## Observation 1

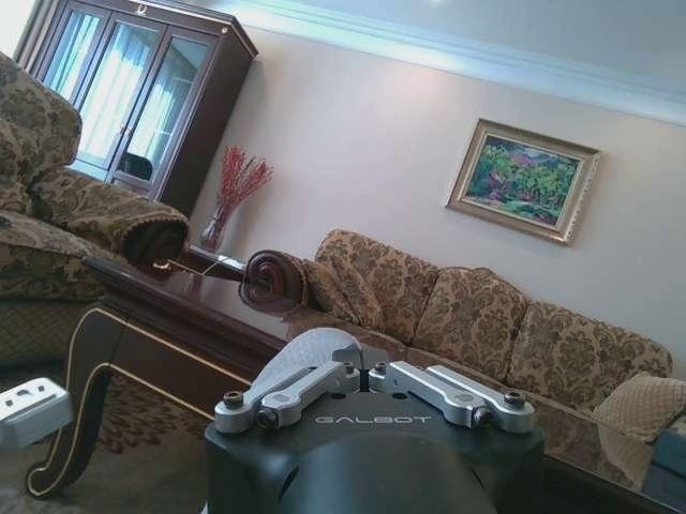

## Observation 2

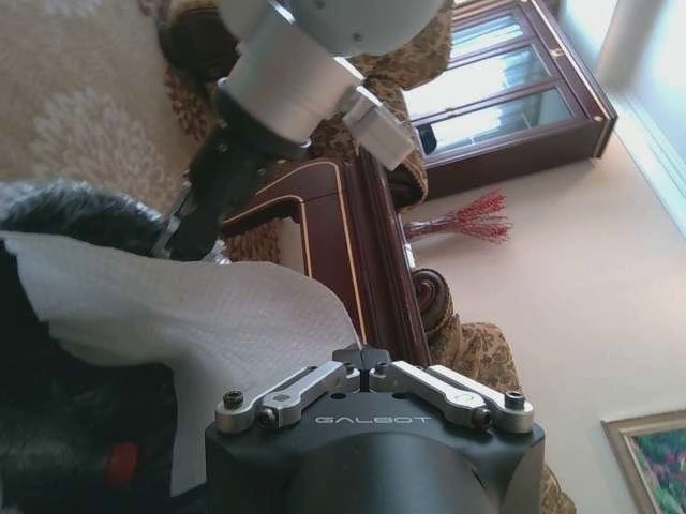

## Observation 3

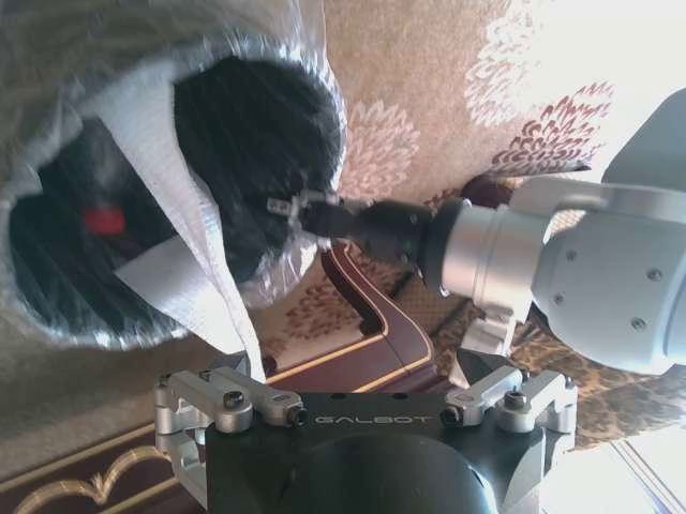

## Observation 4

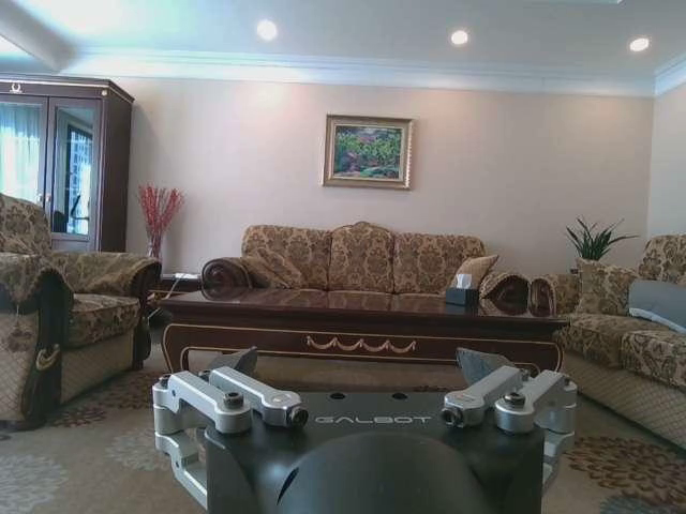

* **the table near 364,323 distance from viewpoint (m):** 1.7
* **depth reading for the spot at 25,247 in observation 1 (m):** 1.1
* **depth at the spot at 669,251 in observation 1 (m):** 2.5
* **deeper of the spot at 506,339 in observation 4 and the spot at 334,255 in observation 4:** spot at 334,255 in observation 4
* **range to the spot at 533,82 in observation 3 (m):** 1.1
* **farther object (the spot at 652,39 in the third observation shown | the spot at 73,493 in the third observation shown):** spot at 652,39 in the third observation shown
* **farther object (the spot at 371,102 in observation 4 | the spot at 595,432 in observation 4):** spot at 371,102 in observation 4
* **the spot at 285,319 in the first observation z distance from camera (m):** 1.0
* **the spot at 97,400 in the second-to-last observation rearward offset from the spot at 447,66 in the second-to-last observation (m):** 0.3
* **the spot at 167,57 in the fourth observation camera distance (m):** 3.8
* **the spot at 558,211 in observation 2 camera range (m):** 3.0
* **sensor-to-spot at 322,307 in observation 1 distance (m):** 2.1
